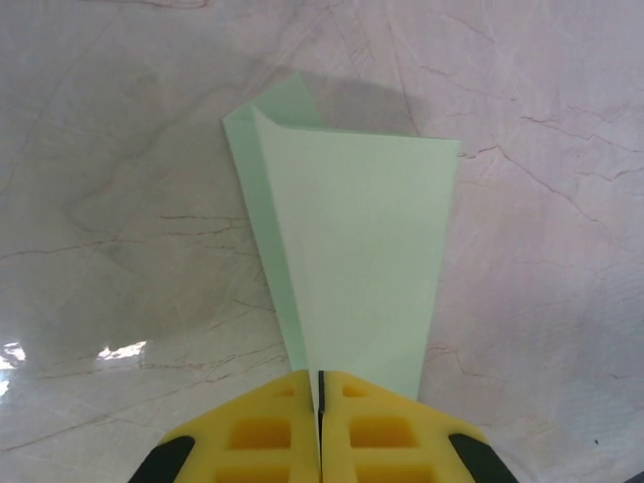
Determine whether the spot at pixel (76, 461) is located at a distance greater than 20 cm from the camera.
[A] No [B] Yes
A
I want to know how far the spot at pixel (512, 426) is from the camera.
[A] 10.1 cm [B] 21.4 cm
B
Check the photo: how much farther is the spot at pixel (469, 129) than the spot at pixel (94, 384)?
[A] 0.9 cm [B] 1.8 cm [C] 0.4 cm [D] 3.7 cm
D
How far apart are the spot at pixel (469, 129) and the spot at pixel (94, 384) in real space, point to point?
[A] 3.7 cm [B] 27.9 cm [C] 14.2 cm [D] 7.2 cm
C
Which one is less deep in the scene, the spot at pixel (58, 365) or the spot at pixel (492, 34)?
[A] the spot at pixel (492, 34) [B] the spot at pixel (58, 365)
B
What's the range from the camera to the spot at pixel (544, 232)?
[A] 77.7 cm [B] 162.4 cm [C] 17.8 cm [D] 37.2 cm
C
